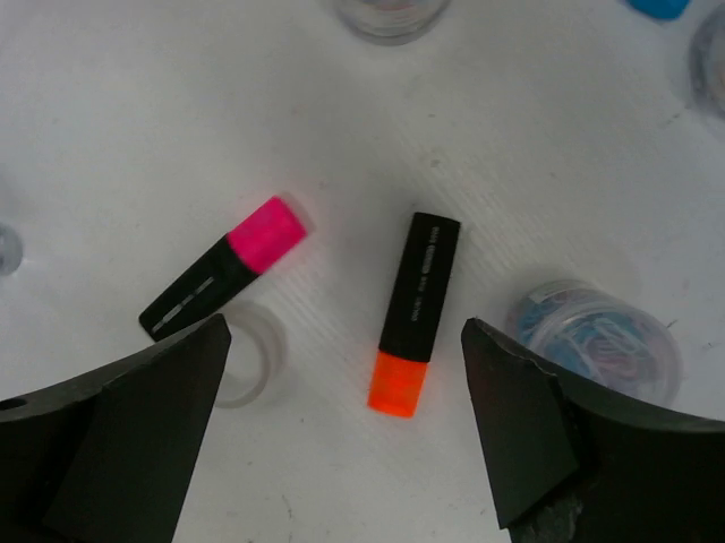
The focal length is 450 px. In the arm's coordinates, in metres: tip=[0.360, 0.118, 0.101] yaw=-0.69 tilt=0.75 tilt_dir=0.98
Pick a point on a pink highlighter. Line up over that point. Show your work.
Pink highlighter: pixel (247, 251)
Spot straight below the gripper: (366, 287)
Offset right in the image: about -0.059 m
Offset up in the image: about 0.019 m
Image right, in the arm's axes = (cos(yaw), sin(yaw)) = (cos(-0.69), sin(-0.69)) = (0.771, -0.637)
Image up, in the arm's axes = (-sin(yaw), cos(yaw)) = (0.637, 0.771)
Move = offset right * image right + offset up * image up = -0.059 * (0.771, -0.637) + 0.019 * (0.637, 0.771) = (-0.033, 0.052) m
Goal = tip + move = (0.360, 0.118) + (-0.033, 0.052) = (0.327, 0.170) m
Length of the move = sqrt((-0.033)^2 + 0.052^2) = 0.062 m
Lined up before the move (within 0.02 m)? 0.062 >= 0.02, so no
